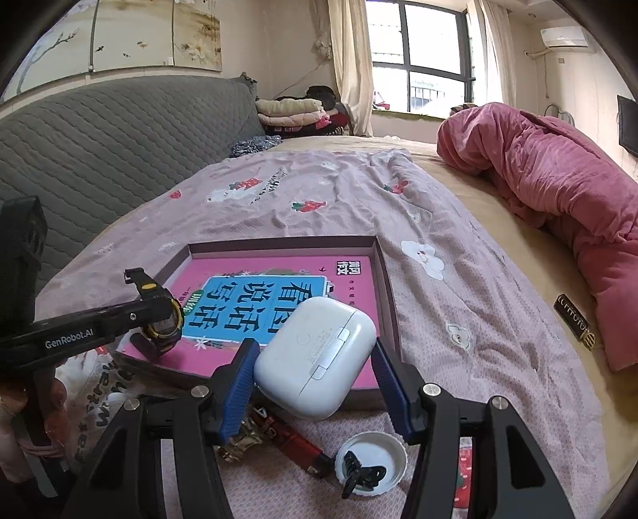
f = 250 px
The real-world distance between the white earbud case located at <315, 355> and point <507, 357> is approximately 0.227 metres.
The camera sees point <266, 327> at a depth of 0.246 metres.
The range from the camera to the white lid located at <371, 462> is 0.133 metres.
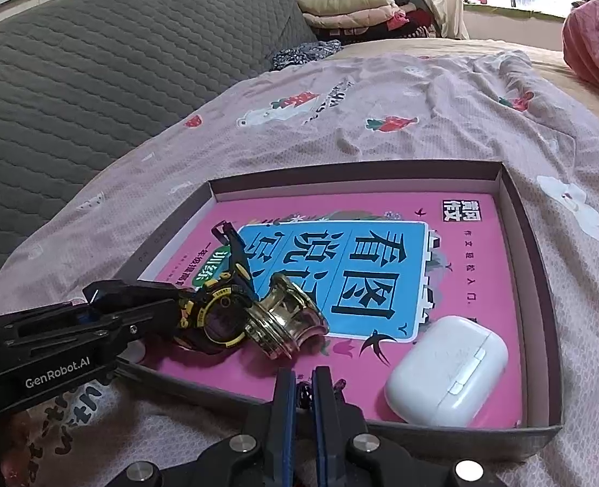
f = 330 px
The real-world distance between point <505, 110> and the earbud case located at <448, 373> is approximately 0.460 metres.
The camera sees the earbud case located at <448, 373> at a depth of 0.121 metres.
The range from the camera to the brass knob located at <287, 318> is 0.159 metres.
